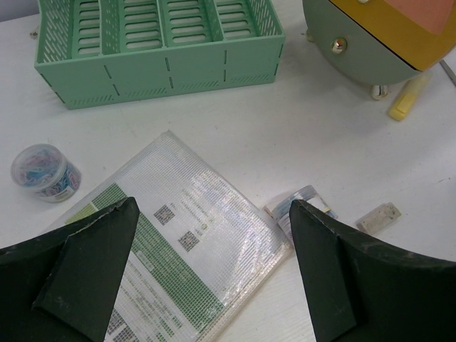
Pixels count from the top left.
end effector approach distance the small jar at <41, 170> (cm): 12.7
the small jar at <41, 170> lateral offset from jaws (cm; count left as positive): 21.0
